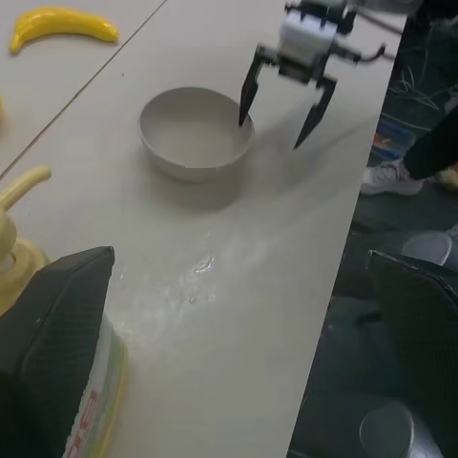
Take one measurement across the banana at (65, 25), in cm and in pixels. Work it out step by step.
Physical span ≈ 12.1 cm
Endpoints: (14, 31), (107, 21)
Apparent span = √((107 − 14)² + (31 − 21)²) = 94 px
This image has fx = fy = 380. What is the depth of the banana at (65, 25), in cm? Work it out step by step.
Depth = focal length × physical span / apparent span = 380 × 12.1 / 94 = 48.9 cm
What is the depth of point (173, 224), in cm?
38.5
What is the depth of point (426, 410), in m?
0.073
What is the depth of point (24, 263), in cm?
15.7
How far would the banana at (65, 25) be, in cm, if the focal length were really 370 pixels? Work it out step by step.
Depth = focal length × physical span / apparent span = 370 × 12.1 / 94 = 47.6 cm
